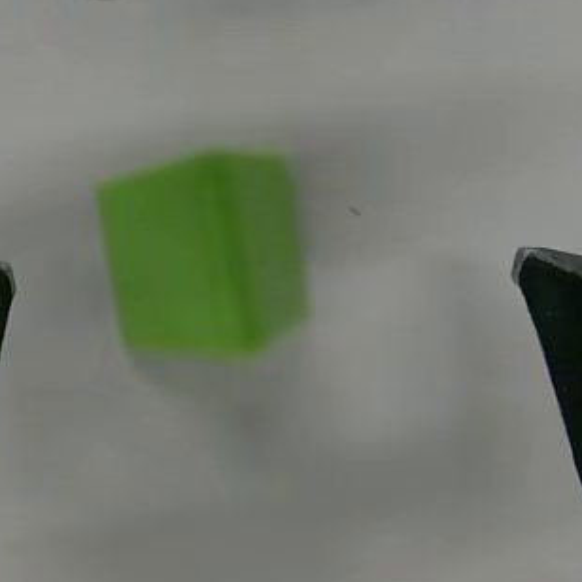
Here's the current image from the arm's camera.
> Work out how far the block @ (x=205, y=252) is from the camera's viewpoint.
Approximately 124 millimeters
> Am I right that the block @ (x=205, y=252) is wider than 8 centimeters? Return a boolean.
False
